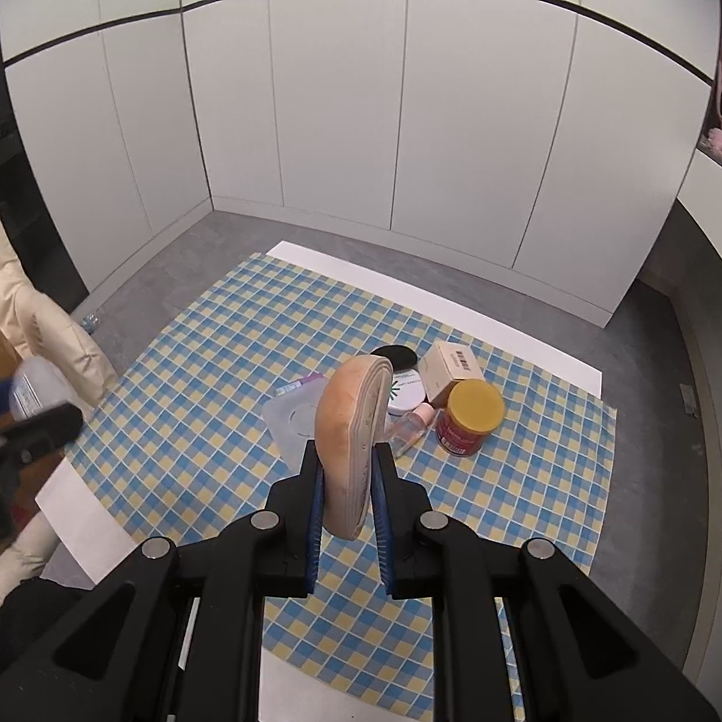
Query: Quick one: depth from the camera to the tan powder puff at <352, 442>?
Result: I'd estimate 97 mm.
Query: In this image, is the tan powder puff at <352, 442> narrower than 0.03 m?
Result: Yes
